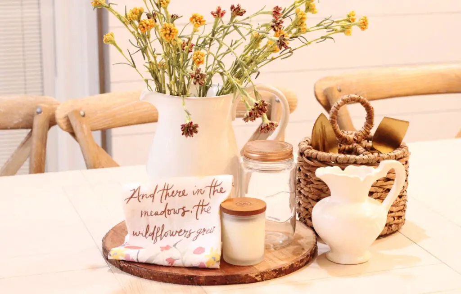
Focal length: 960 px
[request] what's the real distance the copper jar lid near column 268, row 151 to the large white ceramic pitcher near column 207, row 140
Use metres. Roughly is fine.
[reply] 0.1 m
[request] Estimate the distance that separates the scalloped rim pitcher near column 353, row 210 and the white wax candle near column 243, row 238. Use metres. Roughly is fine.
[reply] 0.2 m
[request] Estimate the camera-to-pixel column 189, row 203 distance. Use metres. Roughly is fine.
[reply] 1.5 m
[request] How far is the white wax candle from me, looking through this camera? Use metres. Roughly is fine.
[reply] 1.5 m
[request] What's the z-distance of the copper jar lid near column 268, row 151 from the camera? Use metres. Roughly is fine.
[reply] 1.5 m
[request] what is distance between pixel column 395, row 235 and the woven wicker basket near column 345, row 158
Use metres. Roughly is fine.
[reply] 0.2 m
